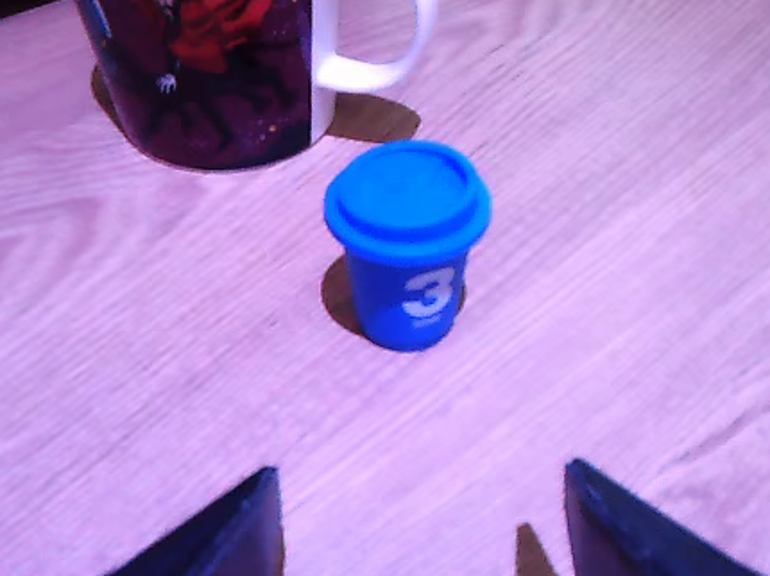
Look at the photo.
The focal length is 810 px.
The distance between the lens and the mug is 211 millimeters.
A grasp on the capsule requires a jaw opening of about 33 millimeters.
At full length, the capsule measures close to 47 millimeters.
